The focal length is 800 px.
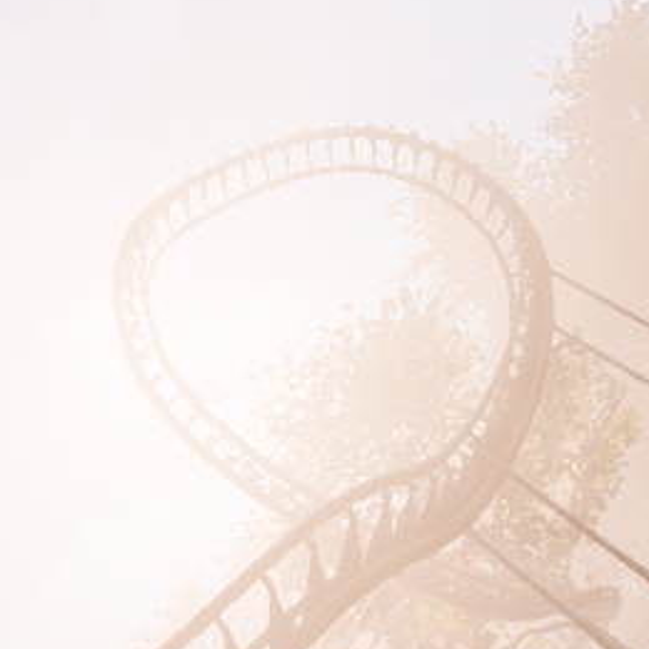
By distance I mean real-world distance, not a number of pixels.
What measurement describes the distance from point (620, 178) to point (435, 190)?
50506 millimetres

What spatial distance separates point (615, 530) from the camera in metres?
87.2

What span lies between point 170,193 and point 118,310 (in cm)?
485

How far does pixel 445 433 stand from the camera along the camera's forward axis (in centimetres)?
3388

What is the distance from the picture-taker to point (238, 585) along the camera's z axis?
13387mm

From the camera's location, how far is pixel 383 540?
51.8 feet

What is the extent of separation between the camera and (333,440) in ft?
108

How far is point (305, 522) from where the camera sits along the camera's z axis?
1438 cm

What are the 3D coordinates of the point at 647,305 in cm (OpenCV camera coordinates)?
(2746, -232, 7150)

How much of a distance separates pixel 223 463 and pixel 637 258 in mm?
51309

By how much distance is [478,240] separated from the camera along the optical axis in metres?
78.5

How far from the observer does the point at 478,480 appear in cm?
1943

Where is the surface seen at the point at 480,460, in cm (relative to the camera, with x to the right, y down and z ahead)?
(344, 285, 1920)

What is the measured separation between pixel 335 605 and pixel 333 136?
19.2m

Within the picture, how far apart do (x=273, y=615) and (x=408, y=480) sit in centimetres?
397

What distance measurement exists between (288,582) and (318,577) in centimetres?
2062

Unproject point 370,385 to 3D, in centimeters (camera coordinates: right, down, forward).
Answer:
(163, 202, 3138)

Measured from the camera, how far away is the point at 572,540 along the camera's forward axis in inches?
1320
